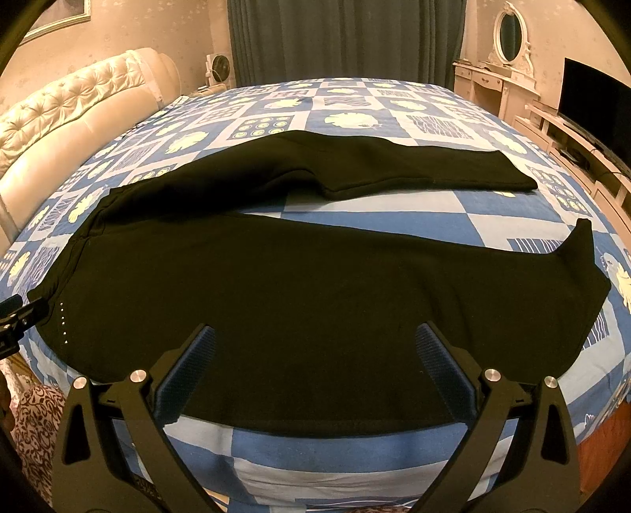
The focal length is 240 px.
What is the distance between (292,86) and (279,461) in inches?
55.09

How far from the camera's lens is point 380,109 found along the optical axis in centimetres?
60.0

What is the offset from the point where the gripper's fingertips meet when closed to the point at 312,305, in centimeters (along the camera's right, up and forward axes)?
(-0.4, -0.2, 5.5)

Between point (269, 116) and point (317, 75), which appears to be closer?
point (269, 116)

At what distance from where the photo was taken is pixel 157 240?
24.8cm

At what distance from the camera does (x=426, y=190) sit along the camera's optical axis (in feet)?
0.960

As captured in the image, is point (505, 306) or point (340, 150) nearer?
point (505, 306)

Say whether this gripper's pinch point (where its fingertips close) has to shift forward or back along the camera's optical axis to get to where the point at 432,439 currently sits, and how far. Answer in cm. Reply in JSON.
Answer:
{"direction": "back", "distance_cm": 2.1}

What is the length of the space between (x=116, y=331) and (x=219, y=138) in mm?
501

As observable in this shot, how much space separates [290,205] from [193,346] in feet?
0.726

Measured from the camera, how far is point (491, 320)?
0.158 metres

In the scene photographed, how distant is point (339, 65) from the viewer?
2165 mm

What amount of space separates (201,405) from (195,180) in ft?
0.794

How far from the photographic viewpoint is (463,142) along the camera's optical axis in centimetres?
42.4

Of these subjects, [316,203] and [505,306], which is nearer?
[505,306]

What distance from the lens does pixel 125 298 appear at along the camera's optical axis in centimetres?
19.1

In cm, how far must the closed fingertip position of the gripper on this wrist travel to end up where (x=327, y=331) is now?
4.4

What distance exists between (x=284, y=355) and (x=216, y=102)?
130.2cm

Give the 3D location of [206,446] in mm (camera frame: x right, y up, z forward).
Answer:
(-73, -129, 113)

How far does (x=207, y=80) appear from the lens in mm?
1928

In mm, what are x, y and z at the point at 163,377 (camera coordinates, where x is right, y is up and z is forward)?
(-54, -44, 66)

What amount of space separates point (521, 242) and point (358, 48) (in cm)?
293.2

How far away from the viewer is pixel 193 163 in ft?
0.904

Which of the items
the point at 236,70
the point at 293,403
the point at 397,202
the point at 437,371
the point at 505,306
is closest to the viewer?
the point at 437,371

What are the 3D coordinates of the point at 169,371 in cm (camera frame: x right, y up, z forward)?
(-5.4, -4.3, 7.0)

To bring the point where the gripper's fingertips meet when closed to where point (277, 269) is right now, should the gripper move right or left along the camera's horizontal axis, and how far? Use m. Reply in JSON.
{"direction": "left", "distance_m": 0.034}

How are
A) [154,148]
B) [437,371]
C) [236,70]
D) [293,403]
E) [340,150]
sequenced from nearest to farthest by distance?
[437,371] < [293,403] < [340,150] < [154,148] < [236,70]
